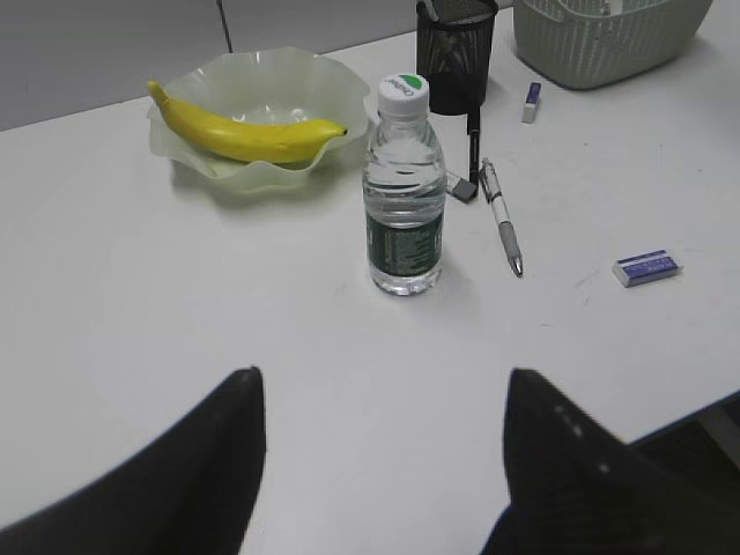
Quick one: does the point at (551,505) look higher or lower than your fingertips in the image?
In the image, the point at (551,505) appears lower than the fingertips.

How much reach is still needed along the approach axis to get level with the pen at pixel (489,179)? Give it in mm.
Along where the gripper points, the separation between its tips and the pen at pixel (489,179) is 418 mm.

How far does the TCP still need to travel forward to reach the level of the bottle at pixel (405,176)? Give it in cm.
Moving straight along its axis, the tool tip reaches the level of the bottle at pixel (405,176) after 26.1 cm.

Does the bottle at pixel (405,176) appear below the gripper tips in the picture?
No.

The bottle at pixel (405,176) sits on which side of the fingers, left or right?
With the gripper as reference, the bottle at pixel (405,176) sits to the right.

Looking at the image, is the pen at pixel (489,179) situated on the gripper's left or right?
Relative to the gripper, the pen at pixel (489,179) is on the right.

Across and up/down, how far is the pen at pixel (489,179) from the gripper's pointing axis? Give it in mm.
To center the pen at pixel (489,179) on the tool axis, the gripper moves 106 mm to the right and 51 mm down.

